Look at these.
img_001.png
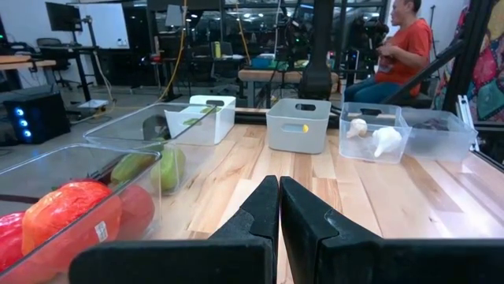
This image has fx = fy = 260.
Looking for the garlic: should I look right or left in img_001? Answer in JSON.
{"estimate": "right"}
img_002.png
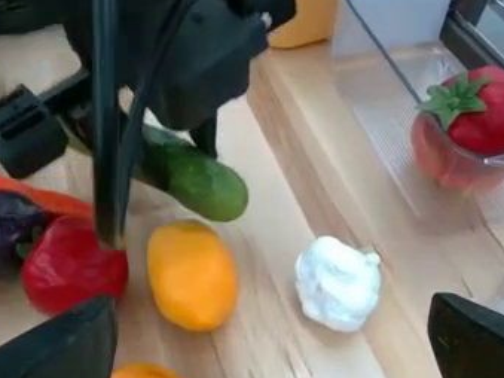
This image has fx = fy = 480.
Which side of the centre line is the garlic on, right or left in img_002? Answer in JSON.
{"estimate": "right"}
